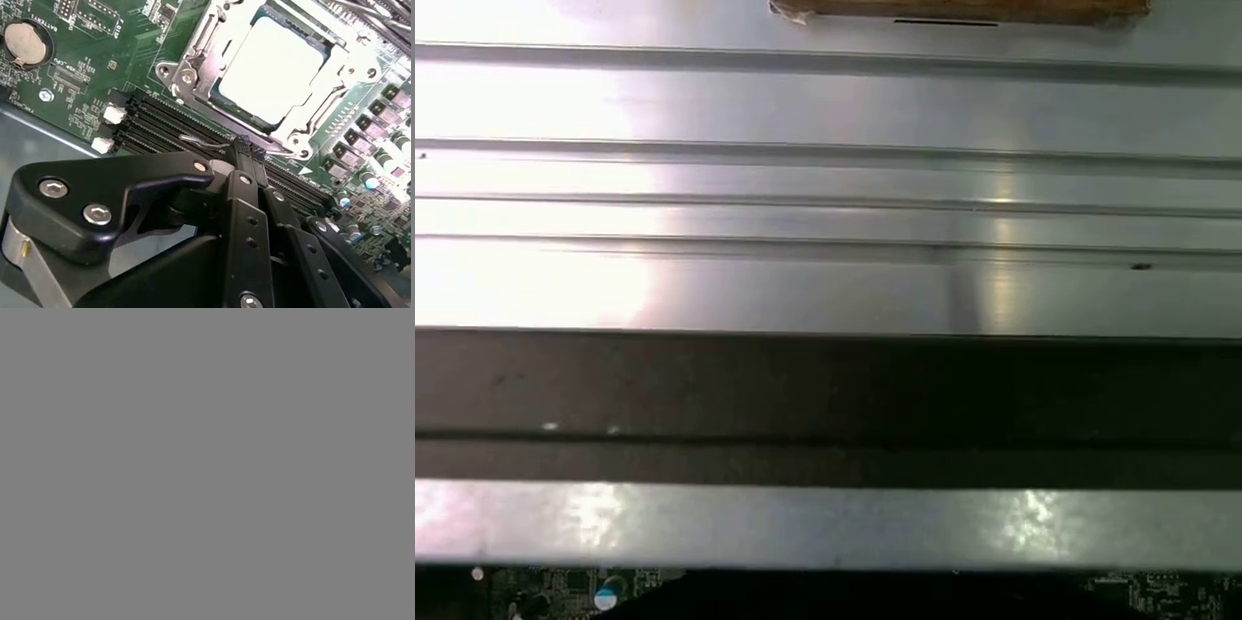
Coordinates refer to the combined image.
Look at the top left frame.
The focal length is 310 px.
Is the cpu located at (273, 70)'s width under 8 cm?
yes
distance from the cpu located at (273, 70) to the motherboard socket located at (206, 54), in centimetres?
About 3.5 cm.
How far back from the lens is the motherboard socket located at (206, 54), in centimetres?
It's roughly 15.1 cm from the lens.
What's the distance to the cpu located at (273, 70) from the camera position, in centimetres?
15.2 cm.
